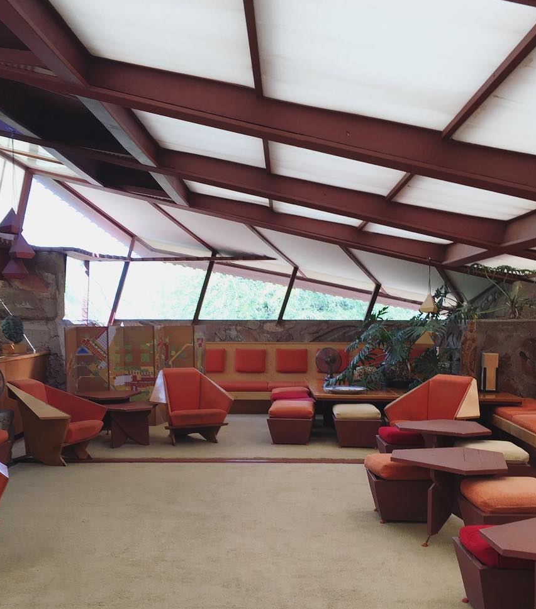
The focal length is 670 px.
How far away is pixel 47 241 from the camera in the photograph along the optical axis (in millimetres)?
10409

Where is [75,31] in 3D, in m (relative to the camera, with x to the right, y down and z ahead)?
(-1.16, -1.63, 3.96)

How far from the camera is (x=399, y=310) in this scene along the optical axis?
452 inches

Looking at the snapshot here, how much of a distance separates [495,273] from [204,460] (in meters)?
4.14

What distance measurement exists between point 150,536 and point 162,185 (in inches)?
151

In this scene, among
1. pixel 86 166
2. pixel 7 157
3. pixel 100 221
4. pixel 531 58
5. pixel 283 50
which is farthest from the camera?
pixel 100 221

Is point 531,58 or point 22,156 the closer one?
point 531,58

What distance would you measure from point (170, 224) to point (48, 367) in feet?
9.30

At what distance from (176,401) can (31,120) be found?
3666 mm

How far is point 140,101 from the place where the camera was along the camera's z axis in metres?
4.30

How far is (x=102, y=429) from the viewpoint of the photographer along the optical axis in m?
8.02

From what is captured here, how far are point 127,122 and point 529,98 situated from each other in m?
3.07

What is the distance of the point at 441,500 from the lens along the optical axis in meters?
4.39

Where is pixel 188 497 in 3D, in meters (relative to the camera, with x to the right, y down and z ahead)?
(-0.65, 1.59, 5.46)

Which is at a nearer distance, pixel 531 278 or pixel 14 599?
pixel 14 599

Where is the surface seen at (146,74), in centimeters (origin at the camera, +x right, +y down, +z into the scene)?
(-80, -151, 435)

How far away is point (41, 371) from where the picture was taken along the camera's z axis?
8971mm

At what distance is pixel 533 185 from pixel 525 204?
54.8 inches

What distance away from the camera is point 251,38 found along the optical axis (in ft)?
11.2

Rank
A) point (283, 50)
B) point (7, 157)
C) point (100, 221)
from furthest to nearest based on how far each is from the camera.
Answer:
point (100, 221) > point (7, 157) > point (283, 50)

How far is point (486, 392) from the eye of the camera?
805 centimetres

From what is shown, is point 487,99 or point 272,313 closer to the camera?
point 487,99

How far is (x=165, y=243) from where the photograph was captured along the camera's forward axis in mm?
11652
